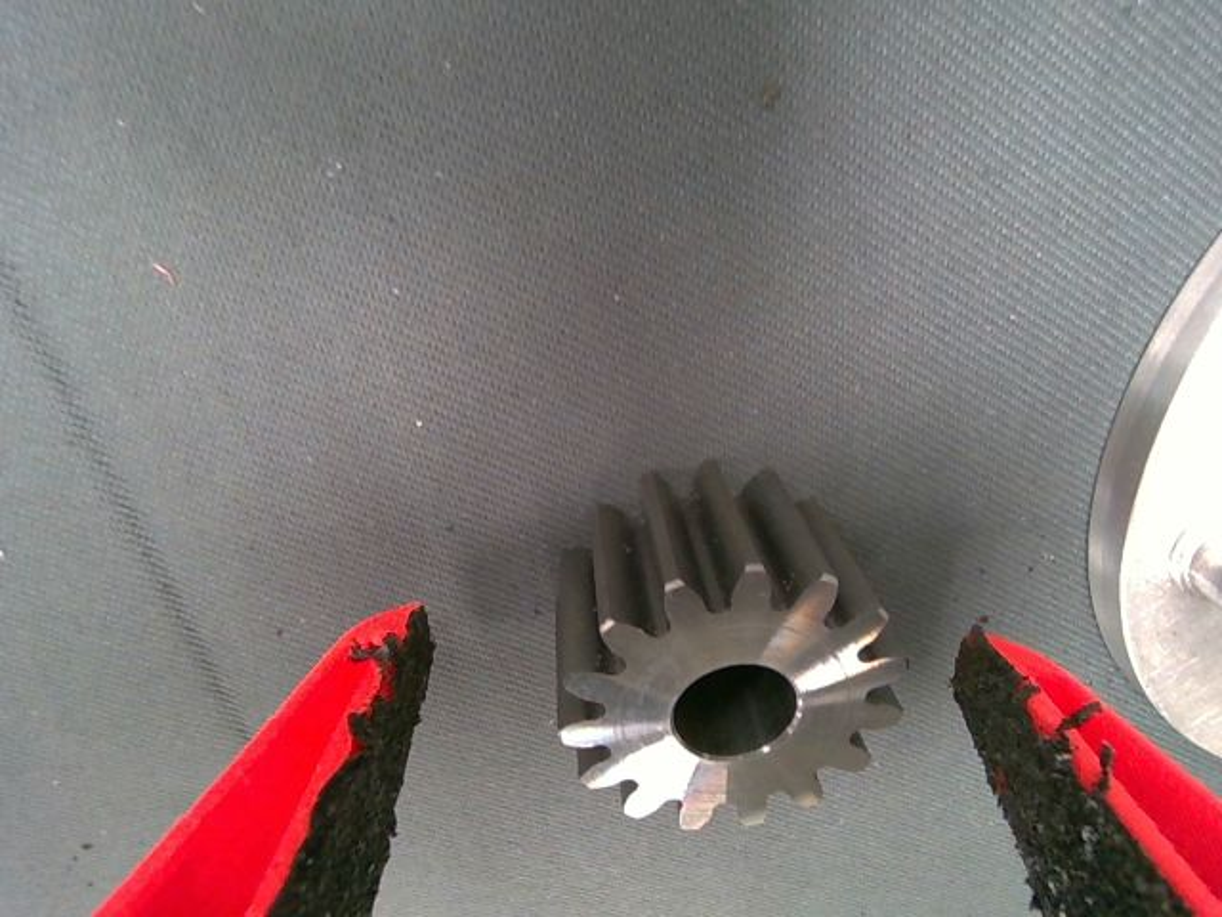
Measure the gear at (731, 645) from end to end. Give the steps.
Real span ≈ 3.9 cm
Endpoints: (558, 645), (881, 645)
Apparent span = 881 - 558 = 323 px
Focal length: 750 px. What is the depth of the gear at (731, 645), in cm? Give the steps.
Depth = focal length × real span / apparent span = 750 × 3.9 / 323 = 9.1 cm
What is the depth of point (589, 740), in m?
0.088
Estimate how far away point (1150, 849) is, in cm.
6.3
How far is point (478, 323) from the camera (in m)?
0.091
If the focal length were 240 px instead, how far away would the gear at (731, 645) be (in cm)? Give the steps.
Depth = focal length × real span / apparent span = 240 × 3.9 / 323 = 2.9 cm
